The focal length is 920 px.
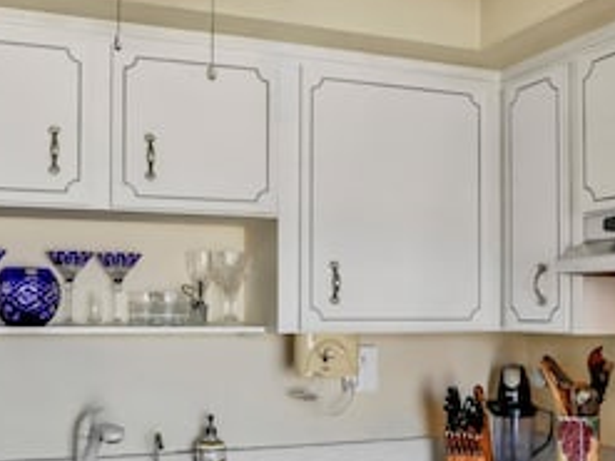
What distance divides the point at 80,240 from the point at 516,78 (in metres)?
1.32

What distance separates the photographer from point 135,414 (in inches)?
101

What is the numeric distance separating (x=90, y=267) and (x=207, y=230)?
0.35m

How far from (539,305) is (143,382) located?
3.68 ft

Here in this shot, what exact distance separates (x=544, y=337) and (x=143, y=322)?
1286 mm

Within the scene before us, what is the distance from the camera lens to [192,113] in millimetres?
2427

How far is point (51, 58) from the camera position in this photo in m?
2.32

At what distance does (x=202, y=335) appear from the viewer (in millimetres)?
2612

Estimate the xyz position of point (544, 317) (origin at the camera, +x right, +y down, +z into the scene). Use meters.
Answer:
(0.65, 0.24, 2.49)

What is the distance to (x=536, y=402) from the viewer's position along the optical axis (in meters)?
2.96

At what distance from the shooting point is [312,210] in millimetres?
2518

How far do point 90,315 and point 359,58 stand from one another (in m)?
1.02

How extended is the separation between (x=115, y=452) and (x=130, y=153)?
2.68 feet

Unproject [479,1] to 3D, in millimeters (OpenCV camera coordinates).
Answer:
(485, -638, 2605)

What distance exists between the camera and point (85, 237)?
2.56m

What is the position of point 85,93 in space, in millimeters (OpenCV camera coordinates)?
(-542, -333, 2337)

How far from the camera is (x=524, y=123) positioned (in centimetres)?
263

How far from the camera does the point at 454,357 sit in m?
2.93
